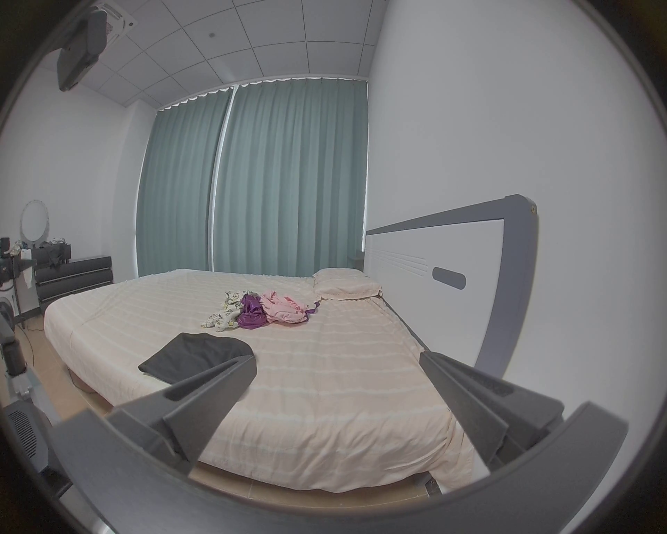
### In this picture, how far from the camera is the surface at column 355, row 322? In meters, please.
The surface at column 355, row 322 sits about 0.776 meters away.

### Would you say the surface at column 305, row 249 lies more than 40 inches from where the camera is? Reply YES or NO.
YES

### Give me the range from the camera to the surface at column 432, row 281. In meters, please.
I'd estimate 0.531 meters.

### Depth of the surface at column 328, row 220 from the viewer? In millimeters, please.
1965 millimeters or so.

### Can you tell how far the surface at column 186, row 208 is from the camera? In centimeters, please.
It's roughly 183.4 centimeters from the lens.

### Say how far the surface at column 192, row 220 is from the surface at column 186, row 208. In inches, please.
About 7.6 inches.

